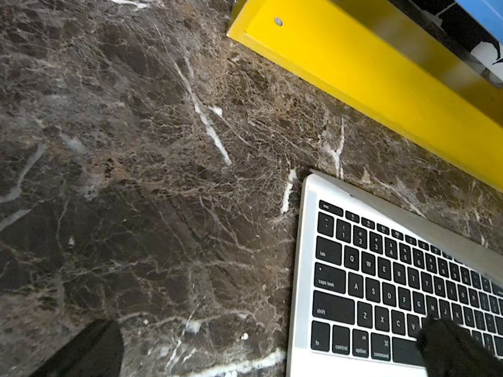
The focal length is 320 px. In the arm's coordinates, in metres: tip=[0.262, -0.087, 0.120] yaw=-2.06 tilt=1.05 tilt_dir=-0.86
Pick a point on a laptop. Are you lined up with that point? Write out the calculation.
Laptop: at (377, 280)
Spot straight below the gripper: (167, 329)
Offset right in the image ~ 0.167 m
Offset up in the image ~ 0.032 m
Image right, in the arm's axes = (cos(yaw), sin(yaw)) = (cos(-2.06), sin(-2.06)) = (-0.470, -0.883)
Image up, in the arm's axes = (-sin(yaw), cos(yaw)) = (0.883, -0.470)
Move = offset right * image right + offset up * image up = 0.167 * (-0.470, -0.883) + 0.032 * (0.883, -0.470) = (-0.050, -0.163) m
Goal = tip + move = (0.262, -0.087) + (-0.050, -0.163) = (0.212, -0.250) m
Distance to move = sqrt((-0.050)**2 + (-0.163)**2) = 0.170 m
Lined up (within 0.02 m)? 0.170 >= 0.02, so no
